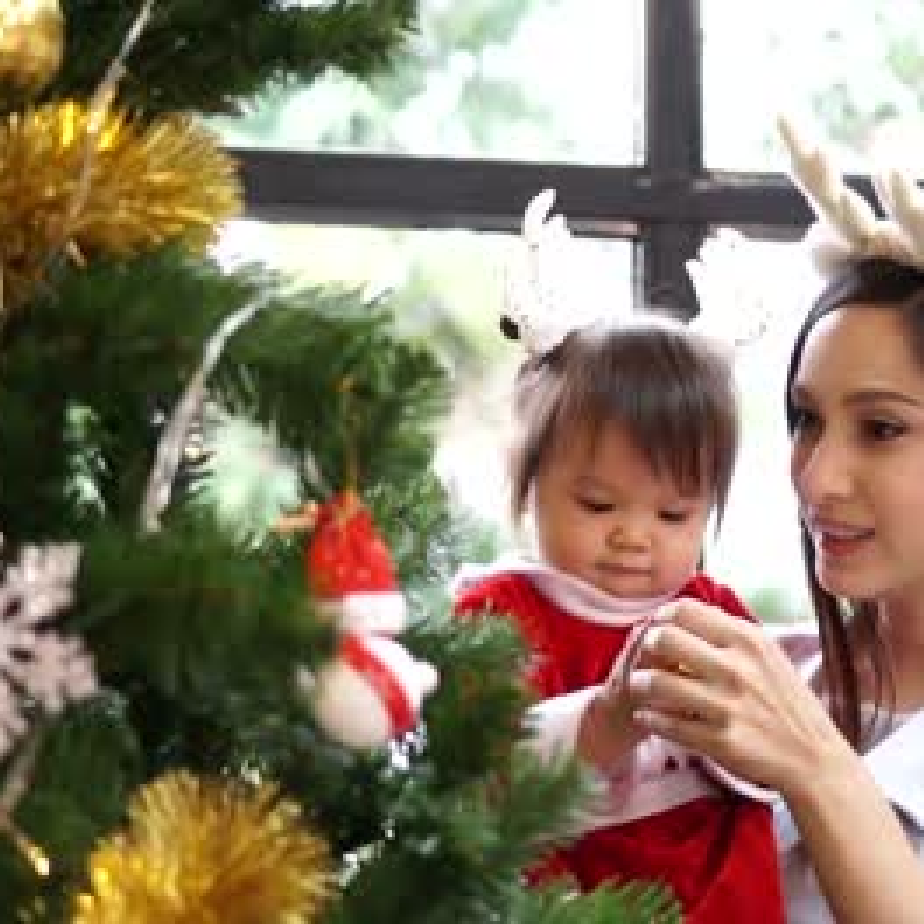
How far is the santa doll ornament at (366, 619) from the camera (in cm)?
90.0
